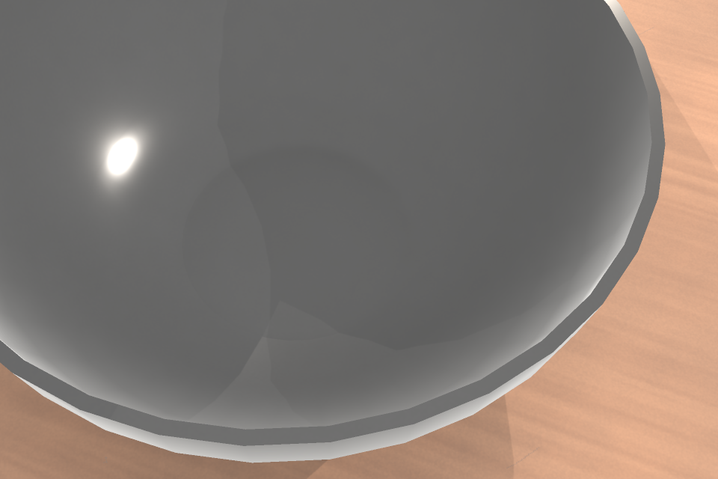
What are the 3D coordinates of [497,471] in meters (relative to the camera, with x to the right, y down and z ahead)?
(0.037, 0.062, 0.214)

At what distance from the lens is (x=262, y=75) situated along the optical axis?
0.267 m

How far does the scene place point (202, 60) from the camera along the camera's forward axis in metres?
0.261

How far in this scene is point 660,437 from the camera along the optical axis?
220 millimetres

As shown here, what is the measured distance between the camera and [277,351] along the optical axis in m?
0.225

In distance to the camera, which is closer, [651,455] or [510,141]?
[651,455]

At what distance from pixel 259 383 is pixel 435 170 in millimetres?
90

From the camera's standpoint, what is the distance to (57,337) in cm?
19.4

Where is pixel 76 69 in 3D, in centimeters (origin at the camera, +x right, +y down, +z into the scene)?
(-8.3, -5.0, 23.7)

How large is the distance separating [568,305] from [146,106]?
146 millimetres

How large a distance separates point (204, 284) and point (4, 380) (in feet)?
0.199

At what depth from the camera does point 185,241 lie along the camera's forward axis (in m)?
0.245

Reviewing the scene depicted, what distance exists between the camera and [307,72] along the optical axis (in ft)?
0.880

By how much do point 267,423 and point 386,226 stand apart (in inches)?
3.15

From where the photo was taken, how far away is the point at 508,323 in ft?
0.674

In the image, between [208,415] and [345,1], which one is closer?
[208,415]

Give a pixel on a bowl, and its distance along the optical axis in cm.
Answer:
(311, 209), 25.2 cm

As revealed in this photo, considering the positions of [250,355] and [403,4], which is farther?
[403,4]
